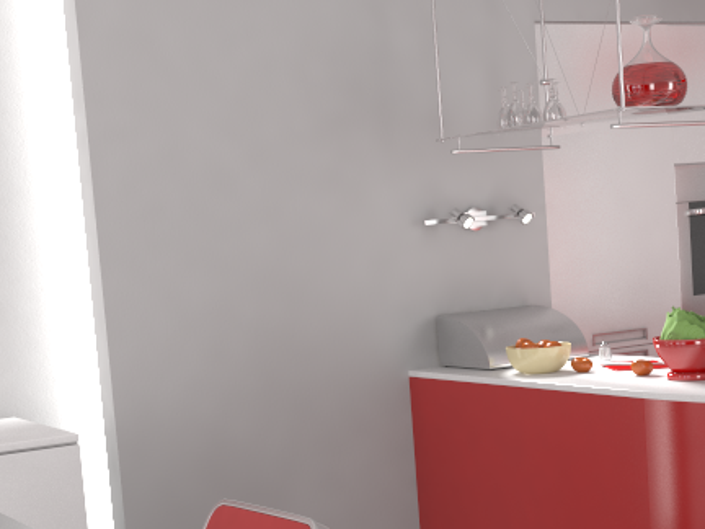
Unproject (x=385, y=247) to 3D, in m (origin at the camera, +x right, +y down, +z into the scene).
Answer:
(0.11, -0.05, 4.82)

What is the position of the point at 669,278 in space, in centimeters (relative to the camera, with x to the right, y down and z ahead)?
(118, 5, 541)

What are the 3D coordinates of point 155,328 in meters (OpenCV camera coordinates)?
(-0.60, 0.20, 4.42)

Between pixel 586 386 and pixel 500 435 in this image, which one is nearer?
pixel 586 386

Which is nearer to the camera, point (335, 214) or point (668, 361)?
point (668, 361)

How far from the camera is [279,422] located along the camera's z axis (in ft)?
15.1

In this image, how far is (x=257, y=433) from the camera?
4.58 meters

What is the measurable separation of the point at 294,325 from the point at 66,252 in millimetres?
750

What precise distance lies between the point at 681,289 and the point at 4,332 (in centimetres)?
251

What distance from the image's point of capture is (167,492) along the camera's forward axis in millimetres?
4424

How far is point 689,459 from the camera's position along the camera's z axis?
12.0 ft

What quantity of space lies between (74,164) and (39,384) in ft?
2.26

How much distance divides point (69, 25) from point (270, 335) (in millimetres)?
1117

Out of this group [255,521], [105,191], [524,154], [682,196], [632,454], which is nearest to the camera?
[255,521]

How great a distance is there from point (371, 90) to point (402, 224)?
1.47ft

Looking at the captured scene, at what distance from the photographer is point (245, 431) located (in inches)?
179

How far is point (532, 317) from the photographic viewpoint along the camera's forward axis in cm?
487

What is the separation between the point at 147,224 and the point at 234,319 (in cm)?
40

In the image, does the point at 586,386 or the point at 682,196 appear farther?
the point at 682,196

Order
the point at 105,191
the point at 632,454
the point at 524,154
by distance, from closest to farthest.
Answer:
1. the point at 632,454
2. the point at 105,191
3. the point at 524,154

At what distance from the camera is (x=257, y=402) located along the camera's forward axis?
15.0 feet

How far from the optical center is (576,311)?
17.1 feet

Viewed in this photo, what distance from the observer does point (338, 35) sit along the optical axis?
475 cm
